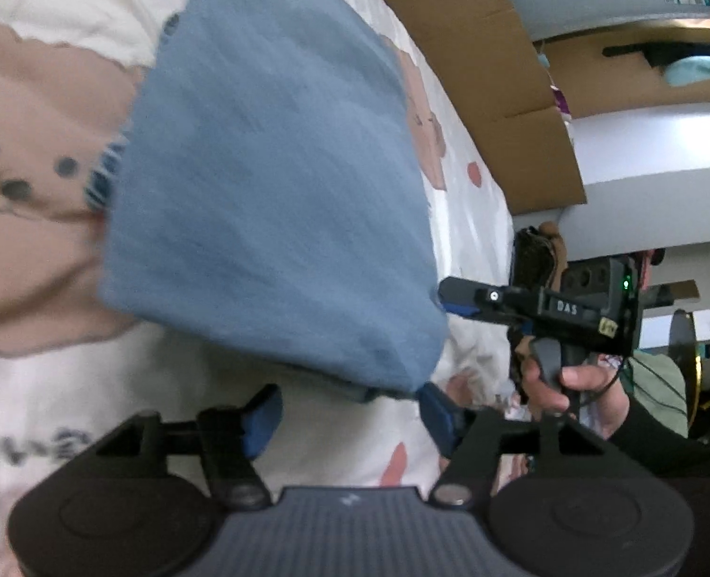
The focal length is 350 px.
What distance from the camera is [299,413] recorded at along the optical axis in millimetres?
196

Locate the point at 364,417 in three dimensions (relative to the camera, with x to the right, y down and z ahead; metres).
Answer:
(0.007, 0.093, 0.244)

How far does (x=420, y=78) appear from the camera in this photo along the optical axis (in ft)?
1.473

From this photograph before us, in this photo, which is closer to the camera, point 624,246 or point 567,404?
point 567,404

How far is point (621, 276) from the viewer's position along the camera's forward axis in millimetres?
240

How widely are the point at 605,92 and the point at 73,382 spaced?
115.9 cm

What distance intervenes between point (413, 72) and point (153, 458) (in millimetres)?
525

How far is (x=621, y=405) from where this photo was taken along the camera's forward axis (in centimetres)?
25.8

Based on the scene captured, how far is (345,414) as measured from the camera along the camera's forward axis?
0.750 ft

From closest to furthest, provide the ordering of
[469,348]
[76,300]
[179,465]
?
[76,300], [179,465], [469,348]

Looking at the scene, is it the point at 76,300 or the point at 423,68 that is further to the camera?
the point at 423,68

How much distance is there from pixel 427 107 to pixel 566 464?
0.489m

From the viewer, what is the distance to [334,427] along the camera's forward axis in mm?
218

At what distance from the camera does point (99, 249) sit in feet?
0.378

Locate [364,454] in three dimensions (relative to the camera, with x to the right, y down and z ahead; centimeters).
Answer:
(0.8, 12.1, 24.0)

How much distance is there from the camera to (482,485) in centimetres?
6.1

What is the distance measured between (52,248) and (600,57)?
1.121m

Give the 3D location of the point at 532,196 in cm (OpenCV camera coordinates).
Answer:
(39.6, -20.8, 70.3)

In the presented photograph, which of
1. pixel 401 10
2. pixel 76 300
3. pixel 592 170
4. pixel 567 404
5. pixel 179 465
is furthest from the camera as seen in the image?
pixel 592 170

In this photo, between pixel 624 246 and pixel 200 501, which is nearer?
pixel 200 501

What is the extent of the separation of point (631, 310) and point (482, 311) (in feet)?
0.461

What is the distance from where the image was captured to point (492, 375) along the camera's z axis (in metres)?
0.490

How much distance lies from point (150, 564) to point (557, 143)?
31.27 inches
